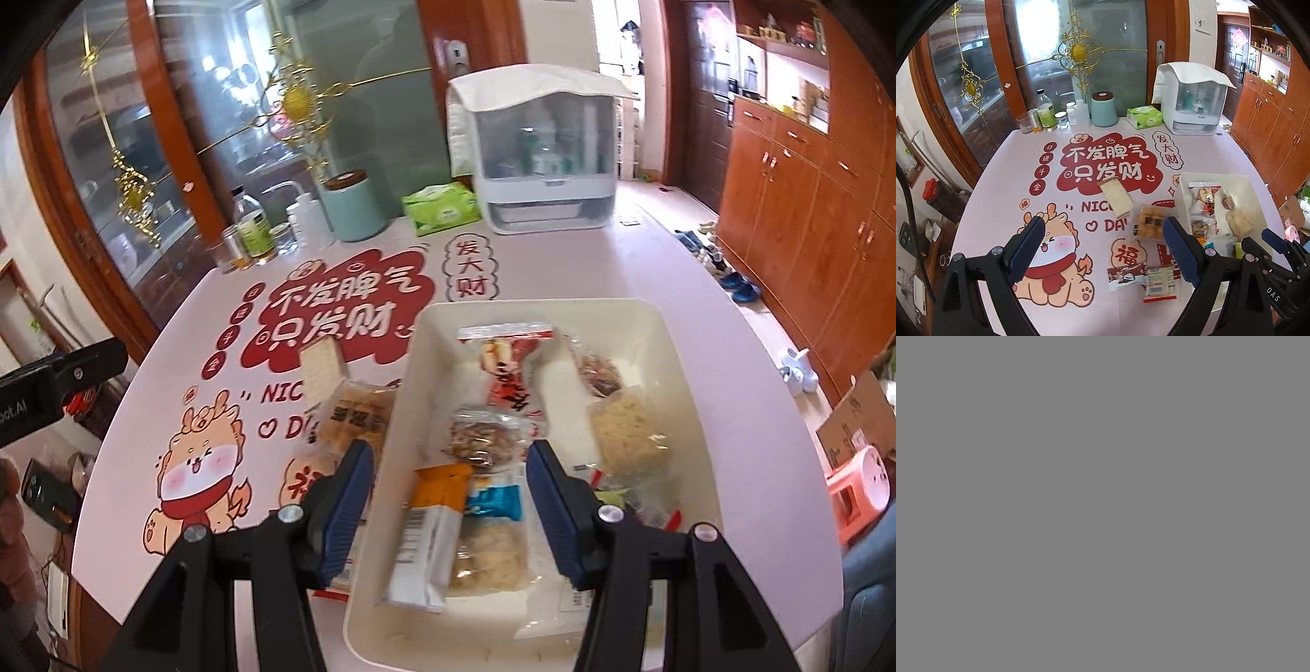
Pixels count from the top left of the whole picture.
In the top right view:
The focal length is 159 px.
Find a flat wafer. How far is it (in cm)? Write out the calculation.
Position in the image: (1115, 197)
Edge pixels: (1108, 202), (1127, 191)
Size in the image = sqrt((1127 - 1108)**2 + (202 - 191)**2) = 22 px
Physical size ~ 5.5 cm
Distance from the camera = focal length * physical size / size in the image = 159 * 5.5 / 22 = 39.8 cm
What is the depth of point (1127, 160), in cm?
49.2
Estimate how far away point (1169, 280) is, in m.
0.238
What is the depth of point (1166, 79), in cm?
47.6
